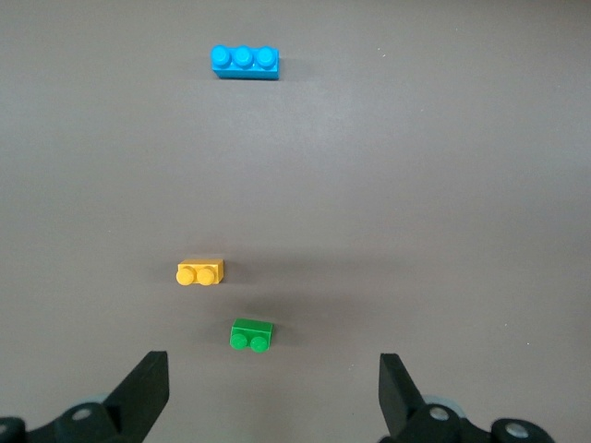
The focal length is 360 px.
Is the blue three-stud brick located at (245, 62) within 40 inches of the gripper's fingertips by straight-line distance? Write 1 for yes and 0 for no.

1

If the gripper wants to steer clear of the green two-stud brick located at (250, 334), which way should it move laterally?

Right.

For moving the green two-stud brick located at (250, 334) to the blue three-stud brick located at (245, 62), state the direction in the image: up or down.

Up.

